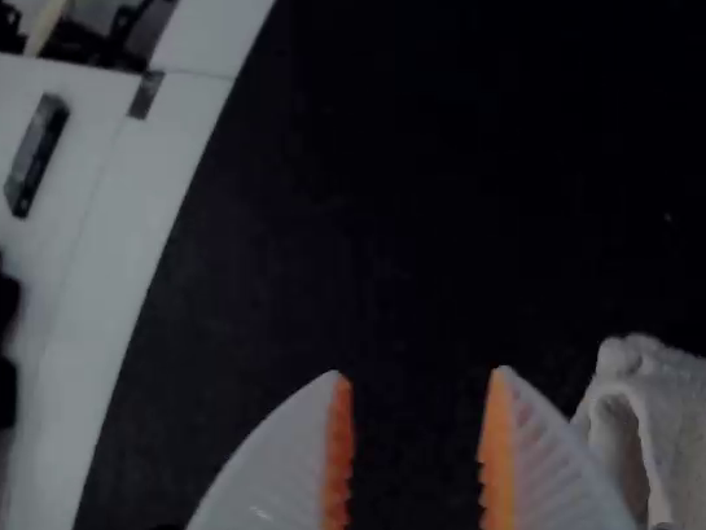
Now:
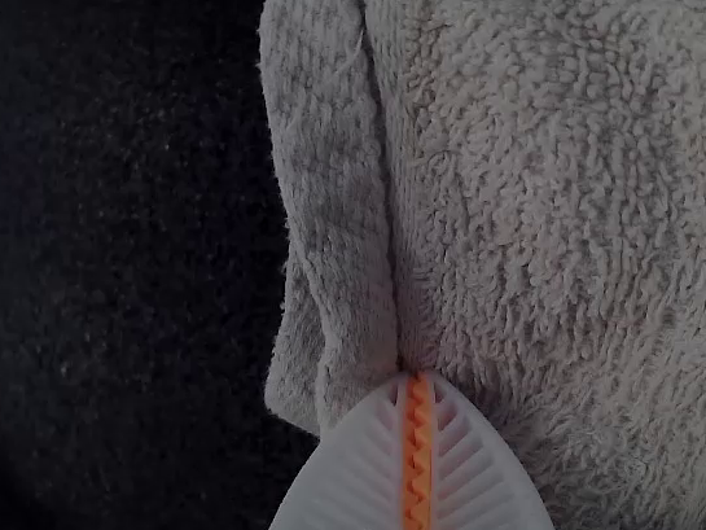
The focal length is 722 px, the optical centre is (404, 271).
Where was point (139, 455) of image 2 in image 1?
out of view
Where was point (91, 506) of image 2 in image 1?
out of view
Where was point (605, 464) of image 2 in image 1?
out of view
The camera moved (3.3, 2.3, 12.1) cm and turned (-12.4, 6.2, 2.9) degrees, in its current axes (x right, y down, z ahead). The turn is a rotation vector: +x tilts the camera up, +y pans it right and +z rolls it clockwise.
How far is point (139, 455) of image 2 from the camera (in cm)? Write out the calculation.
In image 1: out of view, so can't triangulate
Depth ~ 19.1 cm
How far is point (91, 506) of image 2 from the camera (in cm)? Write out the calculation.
In image 1: out of view, so can't triangulate
Depth ~ 20.6 cm
